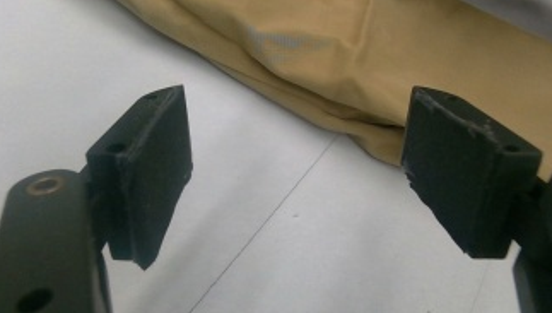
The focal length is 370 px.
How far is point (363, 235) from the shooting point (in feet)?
0.55

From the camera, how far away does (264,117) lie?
0.18 m

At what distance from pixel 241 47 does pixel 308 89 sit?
0.130 ft

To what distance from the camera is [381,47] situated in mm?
222

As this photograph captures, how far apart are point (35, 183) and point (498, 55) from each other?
0.906 ft

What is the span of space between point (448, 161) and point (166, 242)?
0.11 meters

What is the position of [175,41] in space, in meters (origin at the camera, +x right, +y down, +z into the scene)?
(-0.053, -0.060, 0.193)

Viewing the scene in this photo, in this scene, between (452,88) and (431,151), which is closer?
(431,151)

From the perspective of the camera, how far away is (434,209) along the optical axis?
0.10 m

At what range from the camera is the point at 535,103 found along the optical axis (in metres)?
0.24

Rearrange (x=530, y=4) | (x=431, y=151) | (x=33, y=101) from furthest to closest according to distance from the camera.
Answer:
1. (x=530, y=4)
2. (x=33, y=101)
3. (x=431, y=151)

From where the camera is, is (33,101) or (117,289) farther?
(33,101)

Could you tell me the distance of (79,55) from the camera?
175 millimetres

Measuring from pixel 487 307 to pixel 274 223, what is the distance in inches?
4.02

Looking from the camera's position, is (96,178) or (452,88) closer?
(96,178)

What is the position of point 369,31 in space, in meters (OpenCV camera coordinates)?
(0.057, -0.076, 0.226)

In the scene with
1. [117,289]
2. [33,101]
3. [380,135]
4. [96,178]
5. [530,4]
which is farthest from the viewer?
[530,4]

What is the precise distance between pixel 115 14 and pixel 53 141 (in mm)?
79

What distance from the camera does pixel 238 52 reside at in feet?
0.61

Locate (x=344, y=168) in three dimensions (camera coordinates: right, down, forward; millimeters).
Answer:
(33, 6, 182)

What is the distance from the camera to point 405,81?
213 mm

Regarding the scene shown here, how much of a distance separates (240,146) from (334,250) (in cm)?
6.3

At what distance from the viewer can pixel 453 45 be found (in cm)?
24.3
